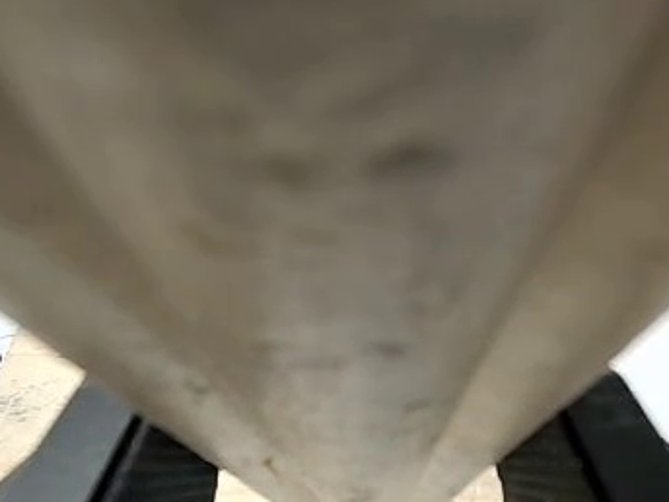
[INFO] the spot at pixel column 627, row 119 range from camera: 3.9 cm
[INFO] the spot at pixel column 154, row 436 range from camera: 6.6 cm
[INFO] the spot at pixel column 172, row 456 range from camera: 6.9 cm
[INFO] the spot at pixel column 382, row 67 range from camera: 3.6 cm
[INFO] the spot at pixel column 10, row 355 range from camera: 21.4 cm
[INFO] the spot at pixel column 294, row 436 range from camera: 6.9 cm
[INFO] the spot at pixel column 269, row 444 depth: 7.1 cm
